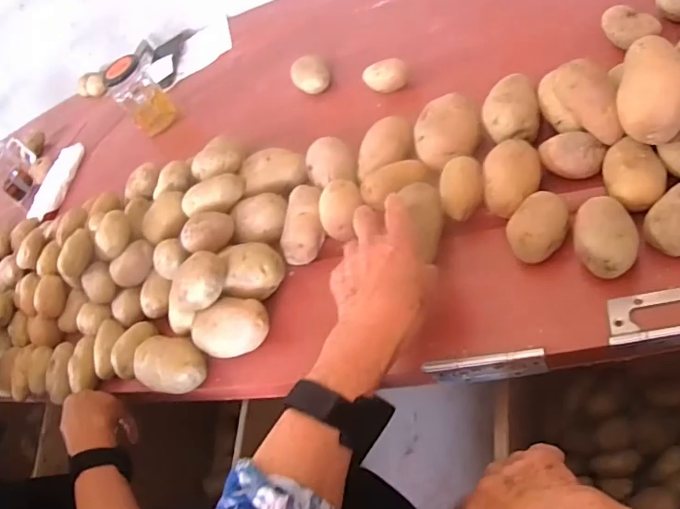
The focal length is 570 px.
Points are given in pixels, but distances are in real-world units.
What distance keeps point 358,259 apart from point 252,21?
0.73 meters

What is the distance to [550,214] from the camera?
1.463 ft

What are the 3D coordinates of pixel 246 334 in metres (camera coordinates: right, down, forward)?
(-0.091, 0.076, 0.541)

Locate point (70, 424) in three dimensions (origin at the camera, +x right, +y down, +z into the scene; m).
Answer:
(-0.275, 0.162, 0.502)

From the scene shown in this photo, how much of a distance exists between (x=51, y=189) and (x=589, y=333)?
0.93 m

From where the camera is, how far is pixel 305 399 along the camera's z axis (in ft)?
1.18

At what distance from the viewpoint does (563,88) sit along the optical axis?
47.1cm

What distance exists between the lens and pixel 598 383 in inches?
30.80

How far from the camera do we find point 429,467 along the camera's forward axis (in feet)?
2.74

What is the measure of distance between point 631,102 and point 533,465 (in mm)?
301

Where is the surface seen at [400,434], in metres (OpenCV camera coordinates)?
(0.085, 0.279, 0.850)

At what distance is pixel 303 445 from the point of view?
1.107 ft

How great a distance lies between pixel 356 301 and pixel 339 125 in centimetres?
33.4

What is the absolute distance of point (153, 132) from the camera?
881 millimetres

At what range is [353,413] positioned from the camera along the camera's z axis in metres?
0.43

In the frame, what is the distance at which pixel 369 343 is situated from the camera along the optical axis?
377 mm
